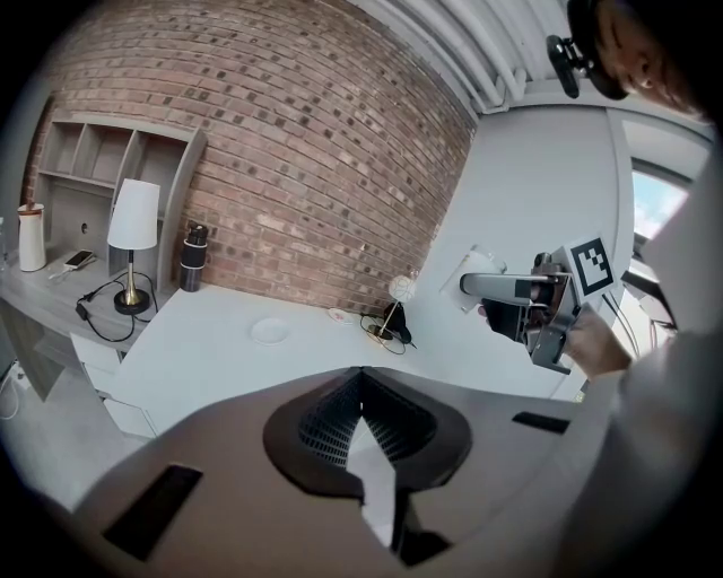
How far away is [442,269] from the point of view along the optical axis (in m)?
1.10

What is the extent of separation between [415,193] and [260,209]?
861 mm

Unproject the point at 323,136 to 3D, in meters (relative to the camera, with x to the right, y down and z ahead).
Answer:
(-0.162, -0.672, 0.607)

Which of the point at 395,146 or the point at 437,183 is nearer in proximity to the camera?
the point at 395,146

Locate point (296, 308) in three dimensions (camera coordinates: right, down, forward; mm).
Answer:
(-313, 111, 811)

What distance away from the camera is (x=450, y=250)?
1.08 metres

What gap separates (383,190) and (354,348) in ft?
2.68

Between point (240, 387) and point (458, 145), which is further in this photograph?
point (458, 145)

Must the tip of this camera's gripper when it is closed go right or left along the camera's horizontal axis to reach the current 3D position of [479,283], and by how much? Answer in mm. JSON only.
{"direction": "right", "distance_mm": 126}

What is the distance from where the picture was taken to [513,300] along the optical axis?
0.479 feet

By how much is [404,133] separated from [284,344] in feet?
3.95

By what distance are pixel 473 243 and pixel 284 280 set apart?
1.14 meters

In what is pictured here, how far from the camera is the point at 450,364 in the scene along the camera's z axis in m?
0.91

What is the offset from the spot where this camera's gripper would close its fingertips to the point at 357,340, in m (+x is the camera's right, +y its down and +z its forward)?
(-0.020, 0.203, 0.676)

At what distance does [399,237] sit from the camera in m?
1.02

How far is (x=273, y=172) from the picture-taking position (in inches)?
23.08

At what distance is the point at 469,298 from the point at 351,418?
0.18m

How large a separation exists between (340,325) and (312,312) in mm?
161

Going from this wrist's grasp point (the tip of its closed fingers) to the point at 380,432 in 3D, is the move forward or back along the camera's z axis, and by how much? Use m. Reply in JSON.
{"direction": "back", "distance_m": 0.023}

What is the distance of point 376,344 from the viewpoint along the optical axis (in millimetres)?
820

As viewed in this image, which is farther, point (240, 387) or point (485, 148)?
point (485, 148)

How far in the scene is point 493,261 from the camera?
0.601 ft

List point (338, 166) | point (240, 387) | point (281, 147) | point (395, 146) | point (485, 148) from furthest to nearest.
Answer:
point (485, 148), point (395, 146), point (338, 166), point (281, 147), point (240, 387)

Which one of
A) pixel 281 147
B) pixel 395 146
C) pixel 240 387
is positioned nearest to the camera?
pixel 240 387

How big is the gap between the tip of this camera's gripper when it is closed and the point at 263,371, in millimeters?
431

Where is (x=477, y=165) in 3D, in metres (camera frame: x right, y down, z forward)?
(0.885, -0.917, 0.977)

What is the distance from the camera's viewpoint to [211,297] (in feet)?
1.82
